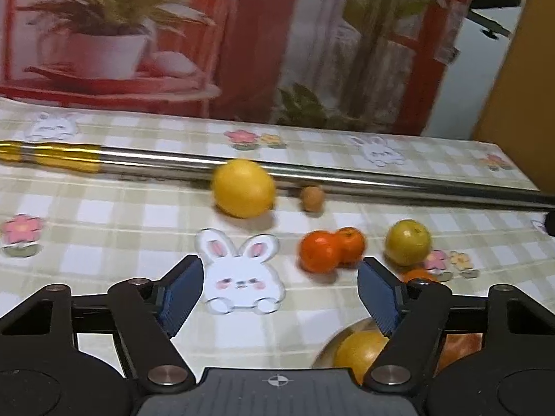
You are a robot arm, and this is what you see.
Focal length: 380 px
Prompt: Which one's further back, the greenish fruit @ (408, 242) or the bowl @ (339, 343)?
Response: The greenish fruit.

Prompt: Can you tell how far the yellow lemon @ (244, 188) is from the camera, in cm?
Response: 34.3 centimetres.

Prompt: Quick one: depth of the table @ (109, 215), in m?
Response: 0.330 metres.

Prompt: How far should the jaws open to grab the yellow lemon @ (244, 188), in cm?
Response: 6.1 centimetres.

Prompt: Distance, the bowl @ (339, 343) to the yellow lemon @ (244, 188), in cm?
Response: 16.3 centimetres.

